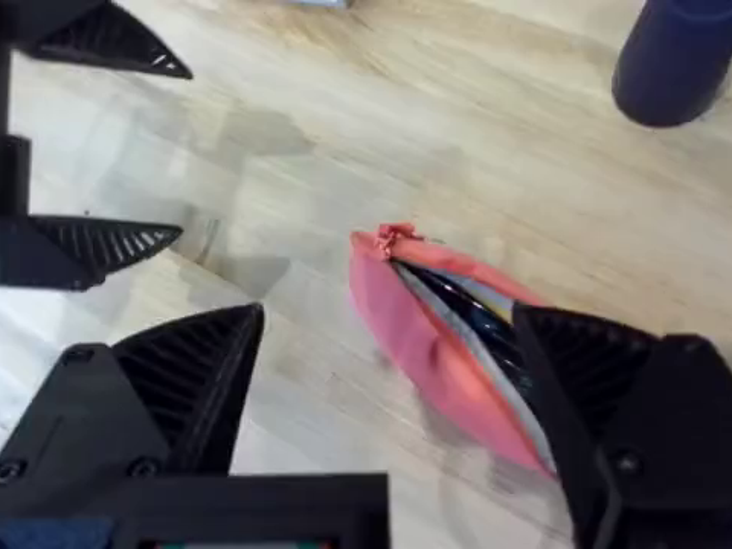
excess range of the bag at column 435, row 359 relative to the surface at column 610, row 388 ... 25.2 cm
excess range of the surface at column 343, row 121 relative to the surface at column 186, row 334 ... 34.2 cm
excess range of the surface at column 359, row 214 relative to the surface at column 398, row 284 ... 10.8 cm
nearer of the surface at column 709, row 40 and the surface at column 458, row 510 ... the surface at column 709, row 40
